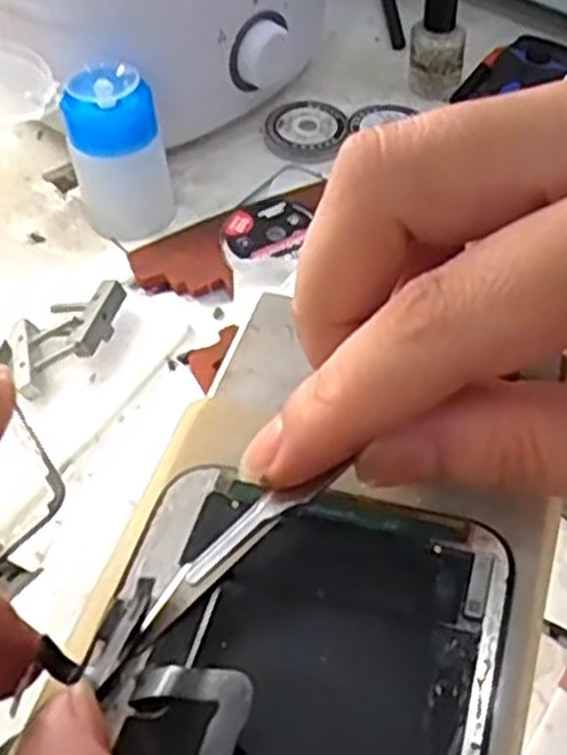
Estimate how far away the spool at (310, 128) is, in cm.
49.2
